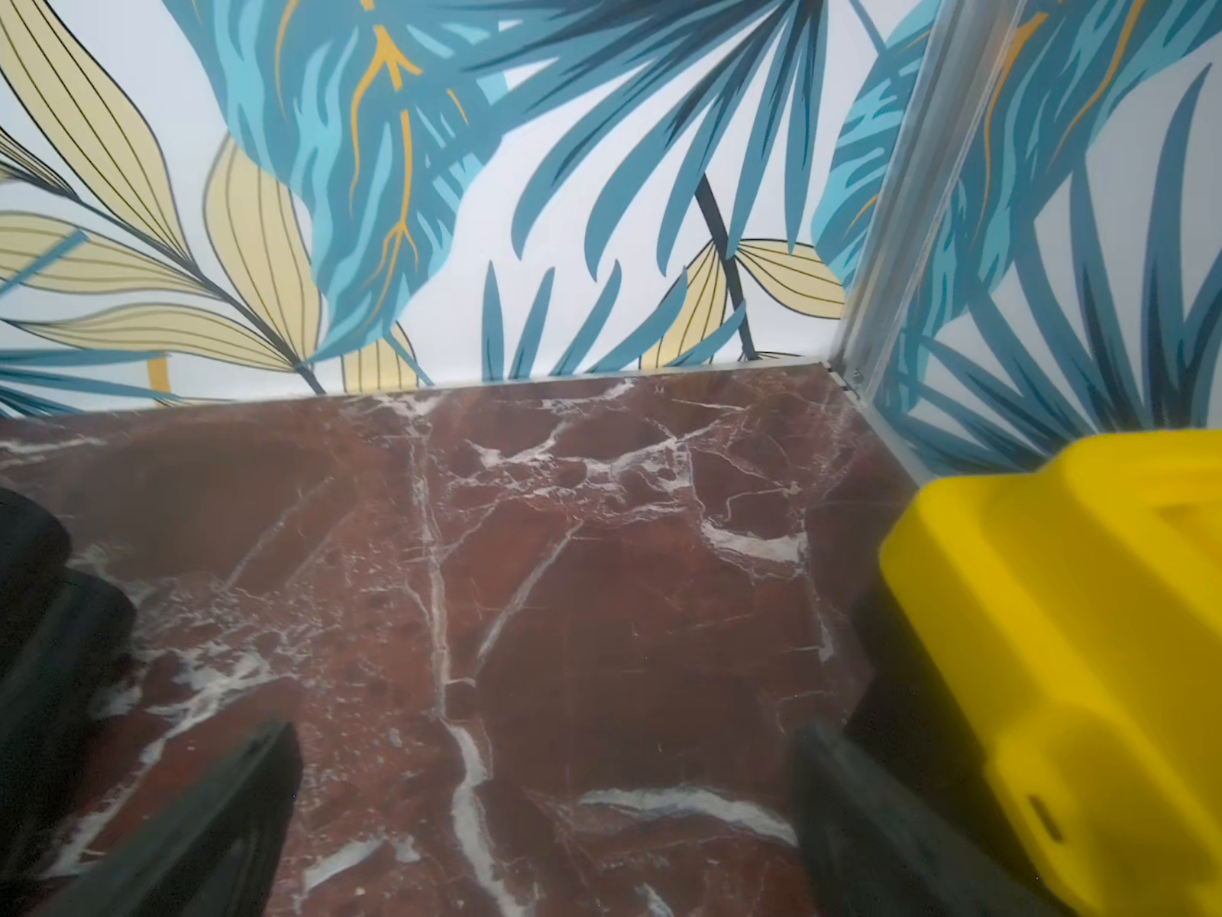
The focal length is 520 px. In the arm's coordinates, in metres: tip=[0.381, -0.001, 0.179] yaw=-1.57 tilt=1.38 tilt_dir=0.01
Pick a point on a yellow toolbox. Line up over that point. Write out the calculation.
Yellow toolbox: pixel (1084, 634)
Where the gripper would land: below the picture
Gap right in the picture ≈ 0.118 m
Gap up in the picture ≈ 0.022 m
Picture right, in the arm's axes = (cos(yaw), sin(yaw)) = (cos(-1.57), sin(-1.57)) = (0.001, -1.000)
Picture up, in the arm's axes = (-sin(yaw), cos(yaw)) = (1.000, 0.001)
Move = gap right × picture right + gap up × picture up = 0.118 × (0.001, -1.000) + 0.022 × (1.000, 0.001) = (0.022, -0.118) m
New position = tip + move = (0.381, -0.001) + (0.022, -0.118) = (0.403, -0.119) m
Distance to move = √(0.022² + (-0.118)²) = 0.120 m
Lined up to begin with (within 0.02 m)? 0.120 ≥ 0.02, so no
